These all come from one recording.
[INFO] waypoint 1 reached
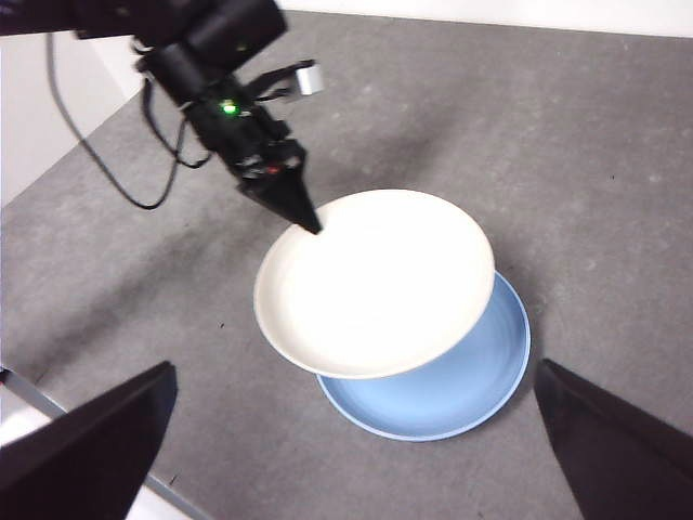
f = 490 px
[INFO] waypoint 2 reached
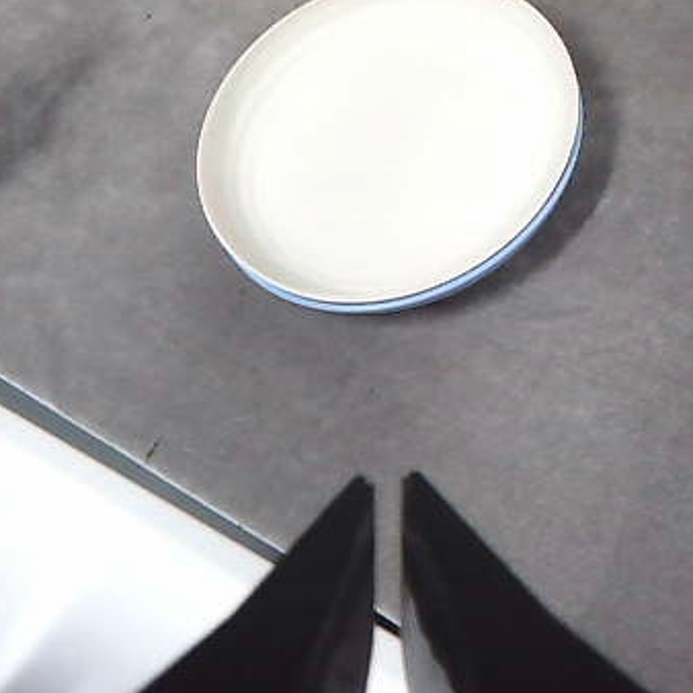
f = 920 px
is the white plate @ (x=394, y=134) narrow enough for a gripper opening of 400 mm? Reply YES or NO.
YES
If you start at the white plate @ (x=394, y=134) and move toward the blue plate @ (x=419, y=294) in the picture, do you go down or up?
down
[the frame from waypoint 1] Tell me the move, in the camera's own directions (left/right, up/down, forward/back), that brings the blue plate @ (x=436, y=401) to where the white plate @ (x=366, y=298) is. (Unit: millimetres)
left 63 mm / up 93 mm / back 21 mm
